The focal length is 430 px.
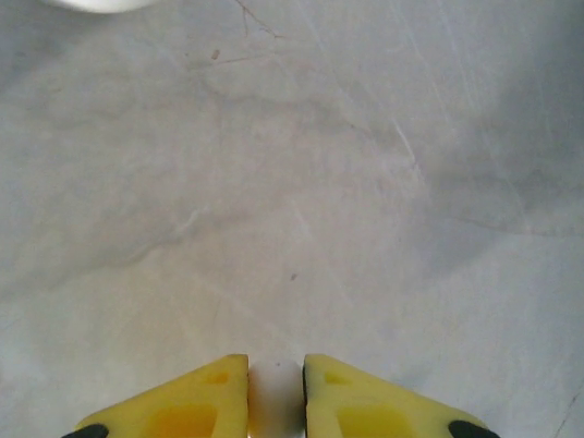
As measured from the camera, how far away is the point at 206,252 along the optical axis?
0.102 m

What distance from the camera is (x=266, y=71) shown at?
97 mm

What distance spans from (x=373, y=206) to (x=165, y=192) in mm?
54

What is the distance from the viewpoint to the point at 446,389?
139 mm

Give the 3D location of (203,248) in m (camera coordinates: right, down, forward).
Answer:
(-0.021, 0.007, 0.101)

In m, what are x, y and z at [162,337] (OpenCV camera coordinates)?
(-0.032, 0.029, 0.103)

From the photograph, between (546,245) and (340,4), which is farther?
(546,245)

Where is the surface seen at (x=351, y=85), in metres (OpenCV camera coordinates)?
(0.014, -0.032, 0.104)

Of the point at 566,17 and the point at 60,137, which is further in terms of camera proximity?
the point at 566,17

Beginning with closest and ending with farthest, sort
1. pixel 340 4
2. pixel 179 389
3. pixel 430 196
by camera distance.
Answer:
pixel 179 389, pixel 340 4, pixel 430 196

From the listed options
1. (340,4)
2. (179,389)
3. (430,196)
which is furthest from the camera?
(430,196)

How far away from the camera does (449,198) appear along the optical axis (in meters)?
0.122

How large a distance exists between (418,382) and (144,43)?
0.400ft

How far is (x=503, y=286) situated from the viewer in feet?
0.450

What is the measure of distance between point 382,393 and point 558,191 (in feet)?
0.324

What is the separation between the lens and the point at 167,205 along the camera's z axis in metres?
0.096

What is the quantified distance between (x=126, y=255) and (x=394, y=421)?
0.213ft

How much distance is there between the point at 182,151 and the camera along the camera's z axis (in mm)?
94

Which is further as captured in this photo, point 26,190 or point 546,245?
point 546,245

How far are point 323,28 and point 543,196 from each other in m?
0.086

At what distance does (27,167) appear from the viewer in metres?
0.085

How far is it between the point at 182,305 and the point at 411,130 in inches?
2.88

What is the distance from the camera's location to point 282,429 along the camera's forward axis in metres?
0.084
